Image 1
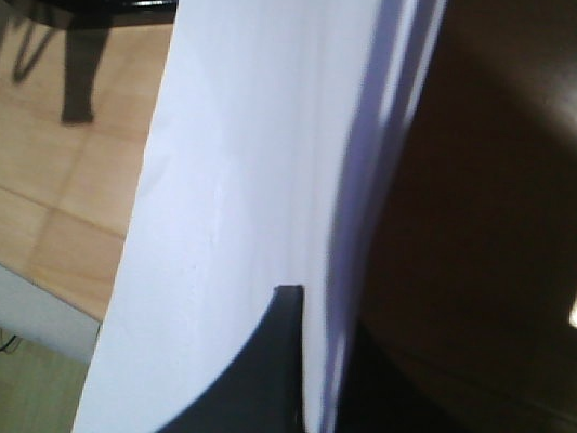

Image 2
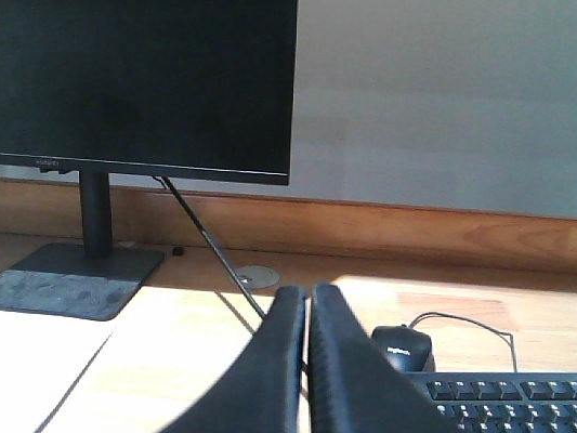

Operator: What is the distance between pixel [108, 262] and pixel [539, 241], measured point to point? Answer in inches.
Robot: 22.8
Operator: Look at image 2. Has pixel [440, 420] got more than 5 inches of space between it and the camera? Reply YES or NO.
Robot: NO
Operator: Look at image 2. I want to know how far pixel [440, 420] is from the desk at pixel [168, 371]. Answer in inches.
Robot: 19.0
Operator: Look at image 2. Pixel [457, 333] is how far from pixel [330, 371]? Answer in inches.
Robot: 21.6
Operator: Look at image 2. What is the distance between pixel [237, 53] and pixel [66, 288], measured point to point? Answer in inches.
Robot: 13.4
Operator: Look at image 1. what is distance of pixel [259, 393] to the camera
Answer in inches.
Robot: 3.0
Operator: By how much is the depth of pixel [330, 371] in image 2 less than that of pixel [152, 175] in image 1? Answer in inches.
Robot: 6.3
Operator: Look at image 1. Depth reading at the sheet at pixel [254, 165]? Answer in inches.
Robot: 8.5
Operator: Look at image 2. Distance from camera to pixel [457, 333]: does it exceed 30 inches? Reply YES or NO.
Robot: NO
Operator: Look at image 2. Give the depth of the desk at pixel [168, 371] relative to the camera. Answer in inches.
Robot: 20.4
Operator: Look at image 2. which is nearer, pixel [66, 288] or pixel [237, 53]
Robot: pixel [237, 53]
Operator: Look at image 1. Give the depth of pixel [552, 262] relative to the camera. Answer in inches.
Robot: 6.2
